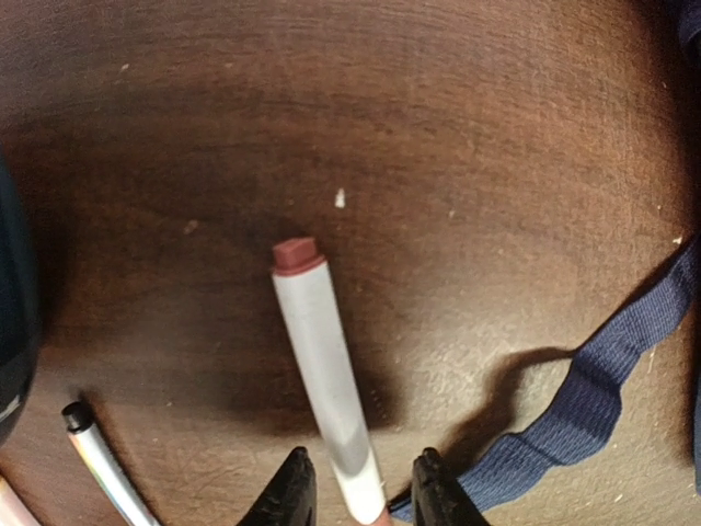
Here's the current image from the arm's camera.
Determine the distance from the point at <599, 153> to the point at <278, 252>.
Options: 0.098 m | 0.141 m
0.098 m
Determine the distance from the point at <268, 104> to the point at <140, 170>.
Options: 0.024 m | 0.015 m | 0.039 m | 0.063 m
0.039 m
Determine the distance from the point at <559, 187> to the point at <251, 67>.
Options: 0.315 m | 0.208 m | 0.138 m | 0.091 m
0.091 m
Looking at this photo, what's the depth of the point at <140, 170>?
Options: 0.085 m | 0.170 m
0.085 m
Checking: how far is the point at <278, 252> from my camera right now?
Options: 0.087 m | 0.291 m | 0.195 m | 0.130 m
0.087 m
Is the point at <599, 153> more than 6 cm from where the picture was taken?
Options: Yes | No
Yes
